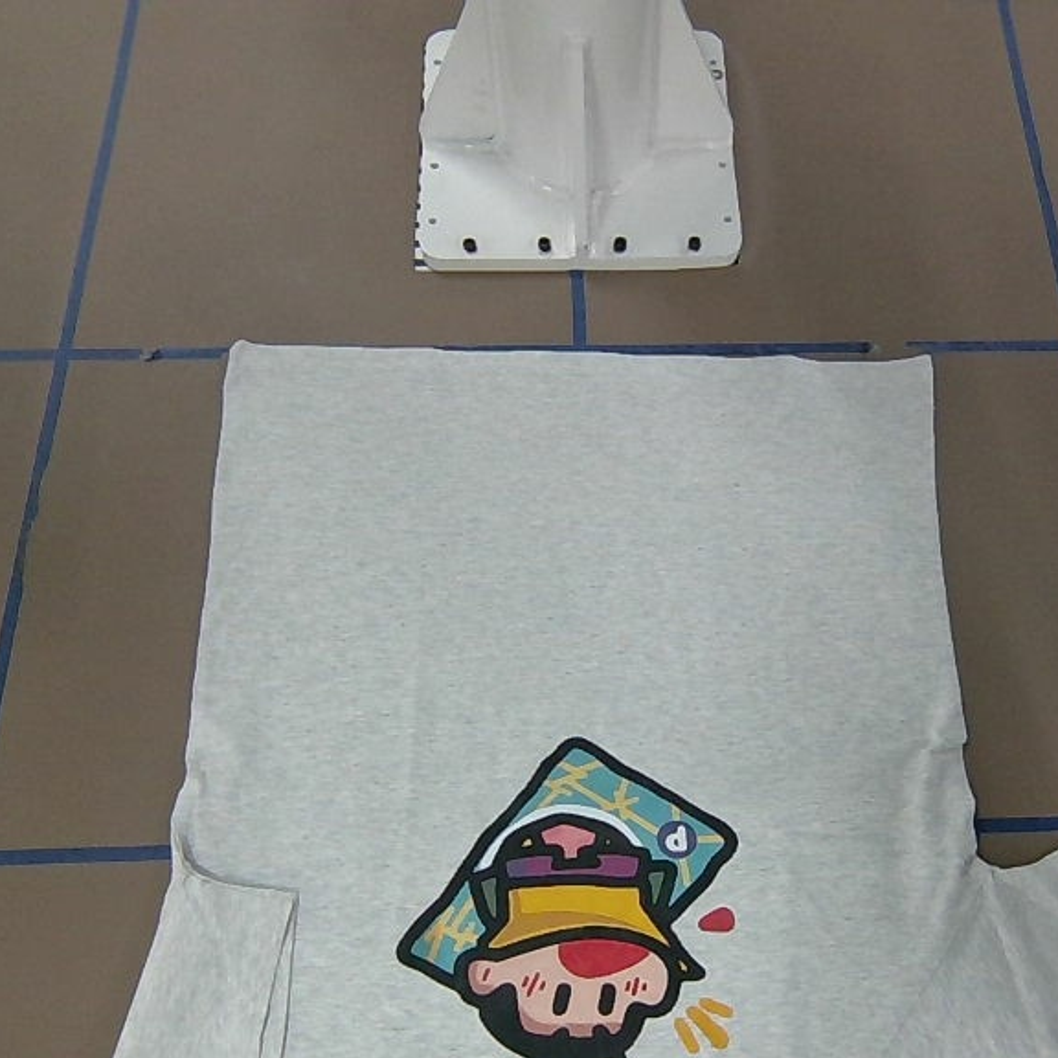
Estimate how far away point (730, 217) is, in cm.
104.8
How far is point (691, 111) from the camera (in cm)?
104.1
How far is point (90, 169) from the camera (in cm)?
106.0
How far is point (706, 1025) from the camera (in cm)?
78.4
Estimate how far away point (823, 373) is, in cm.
99.9
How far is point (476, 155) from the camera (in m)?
1.060
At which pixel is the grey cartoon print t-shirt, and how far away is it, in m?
(581, 897), 0.813 m
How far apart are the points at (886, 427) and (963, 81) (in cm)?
39.0
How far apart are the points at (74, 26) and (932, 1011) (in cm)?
109.4
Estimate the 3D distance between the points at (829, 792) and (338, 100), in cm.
74.6
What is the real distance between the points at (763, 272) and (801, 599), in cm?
30.5
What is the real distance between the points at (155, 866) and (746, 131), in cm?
76.6
